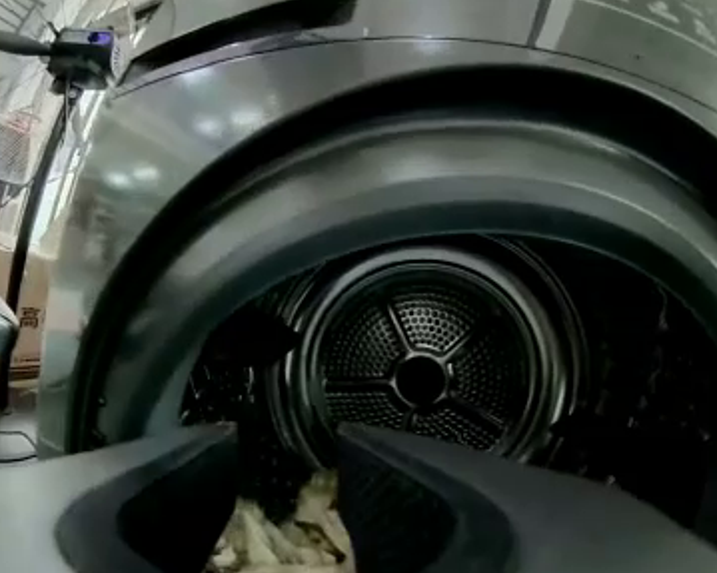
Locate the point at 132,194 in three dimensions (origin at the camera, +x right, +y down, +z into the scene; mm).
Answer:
(-127, -54, 139)

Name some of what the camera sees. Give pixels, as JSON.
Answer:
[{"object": "cream cloth", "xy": [290, 554]}]

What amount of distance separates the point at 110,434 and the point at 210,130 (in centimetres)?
18.6

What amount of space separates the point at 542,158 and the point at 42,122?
342.4cm

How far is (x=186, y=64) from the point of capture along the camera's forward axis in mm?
137

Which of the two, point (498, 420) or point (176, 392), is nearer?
point (176, 392)

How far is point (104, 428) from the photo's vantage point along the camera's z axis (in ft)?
0.441

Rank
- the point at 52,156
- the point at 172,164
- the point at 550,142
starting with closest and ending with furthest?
the point at 550,142 → the point at 172,164 → the point at 52,156

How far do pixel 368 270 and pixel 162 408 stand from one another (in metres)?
0.495

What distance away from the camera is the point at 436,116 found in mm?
111

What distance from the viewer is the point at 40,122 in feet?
5.025

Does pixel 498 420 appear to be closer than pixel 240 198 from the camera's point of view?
No

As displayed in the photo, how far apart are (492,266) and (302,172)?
0.524 m

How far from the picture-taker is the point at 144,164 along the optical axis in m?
0.138

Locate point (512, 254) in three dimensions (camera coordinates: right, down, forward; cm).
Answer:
(28.5, -5.6, 55.9)

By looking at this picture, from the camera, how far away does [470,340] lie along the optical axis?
583 mm

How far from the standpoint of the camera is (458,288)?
0.590 m

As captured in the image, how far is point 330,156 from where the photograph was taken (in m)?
0.118
